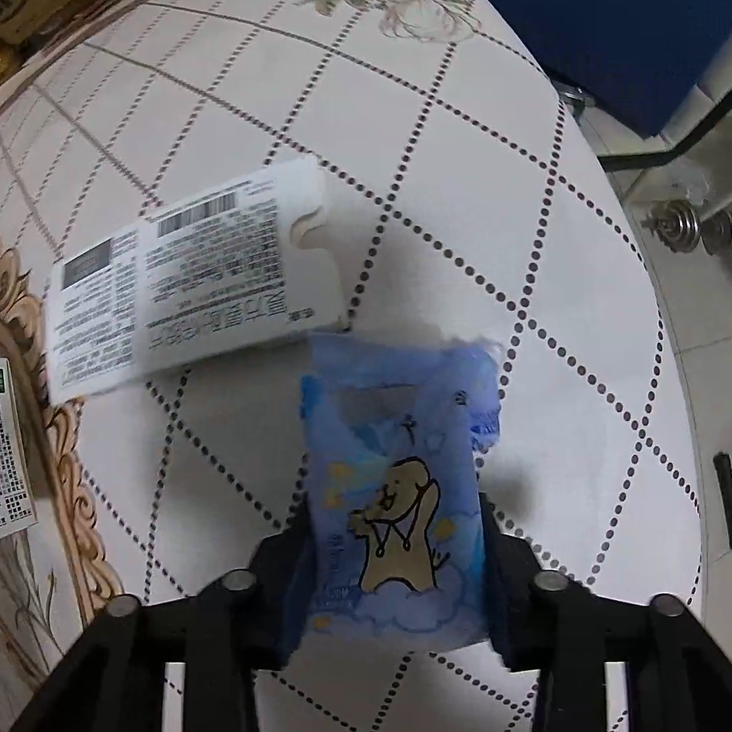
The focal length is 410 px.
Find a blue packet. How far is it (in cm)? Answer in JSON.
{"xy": [398, 456], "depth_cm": 9.7}
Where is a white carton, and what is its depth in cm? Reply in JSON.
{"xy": [216, 292], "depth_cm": 12.2}
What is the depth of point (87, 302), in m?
0.125
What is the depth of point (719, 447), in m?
0.793
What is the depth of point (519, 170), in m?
0.125
